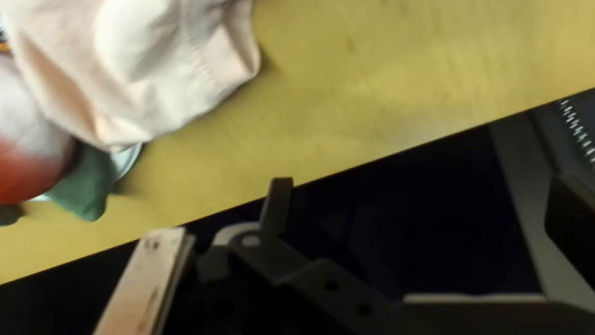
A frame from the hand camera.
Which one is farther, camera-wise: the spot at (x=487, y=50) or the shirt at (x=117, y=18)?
the spot at (x=487, y=50)
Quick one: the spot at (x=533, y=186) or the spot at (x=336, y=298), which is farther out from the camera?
the spot at (x=533, y=186)
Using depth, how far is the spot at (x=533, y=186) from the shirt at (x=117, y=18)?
approx. 0.248 m
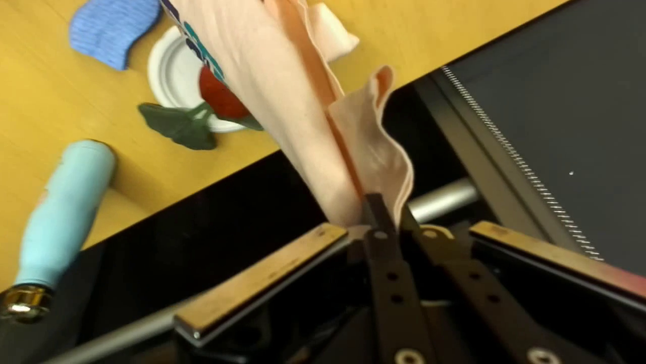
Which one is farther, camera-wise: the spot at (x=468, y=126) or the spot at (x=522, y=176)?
the spot at (x=468, y=126)
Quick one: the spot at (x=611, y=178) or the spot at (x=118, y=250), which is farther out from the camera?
the spot at (x=118, y=250)
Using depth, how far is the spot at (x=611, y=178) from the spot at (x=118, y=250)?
approx. 1.170 m
